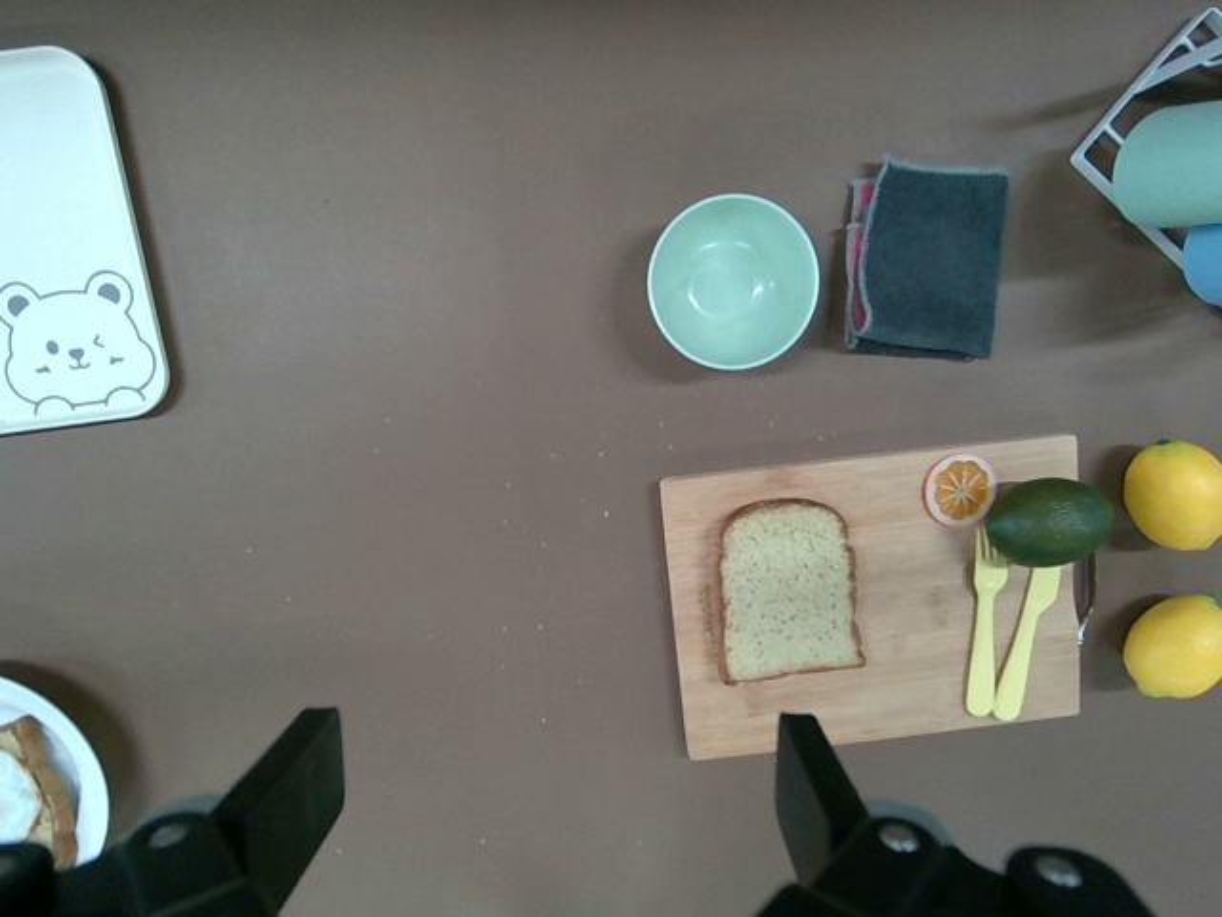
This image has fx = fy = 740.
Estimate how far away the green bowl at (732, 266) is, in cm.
51.5
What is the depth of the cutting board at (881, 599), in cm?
62.7
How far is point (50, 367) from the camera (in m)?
0.57
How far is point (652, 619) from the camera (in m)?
0.61
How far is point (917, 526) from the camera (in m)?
0.58
